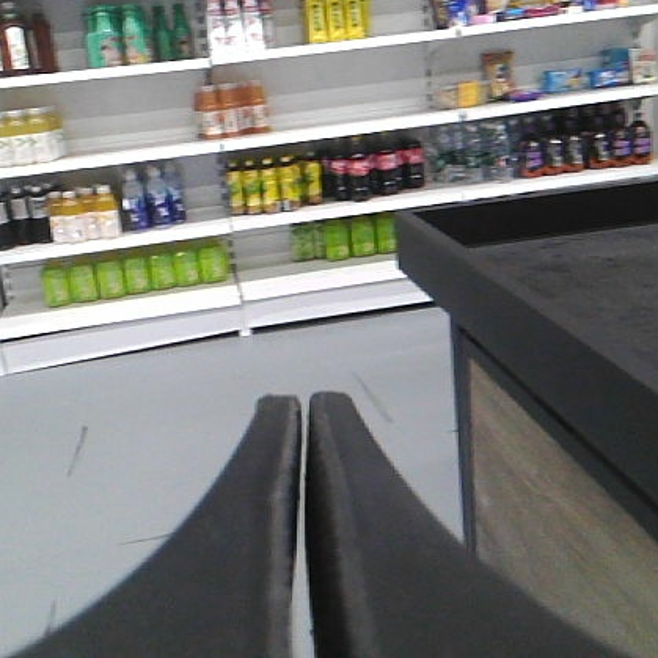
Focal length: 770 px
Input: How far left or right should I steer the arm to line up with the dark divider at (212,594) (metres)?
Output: 0.008 metres to the left
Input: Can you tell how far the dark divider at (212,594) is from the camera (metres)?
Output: 0.067 metres
